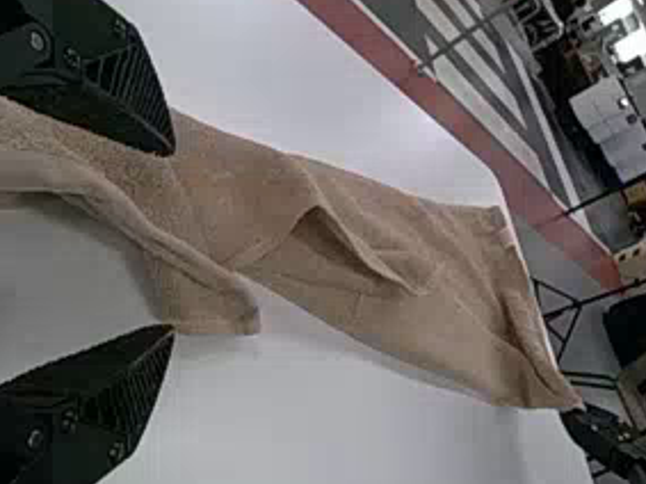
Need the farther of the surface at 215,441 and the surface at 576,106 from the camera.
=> Farther: the surface at 576,106
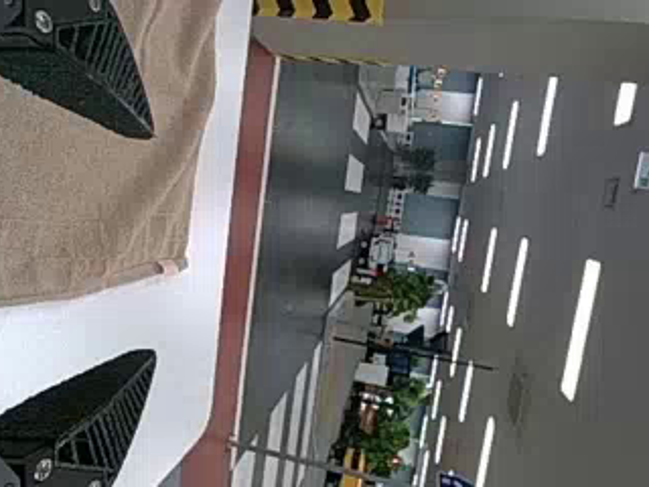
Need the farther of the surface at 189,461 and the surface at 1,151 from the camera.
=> Farther: the surface at 189,461
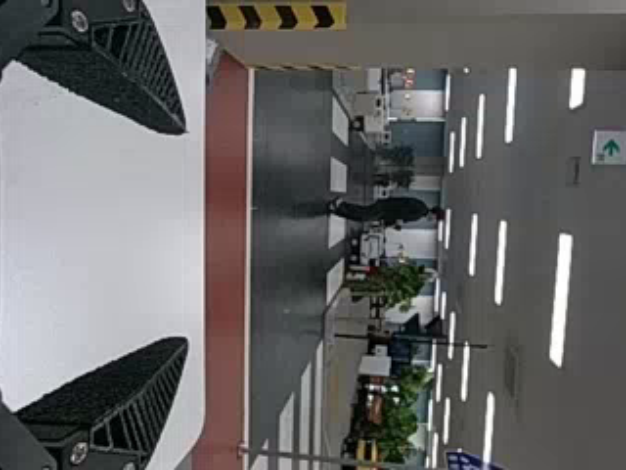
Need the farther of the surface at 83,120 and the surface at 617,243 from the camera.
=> Farther: the surface at 617,243
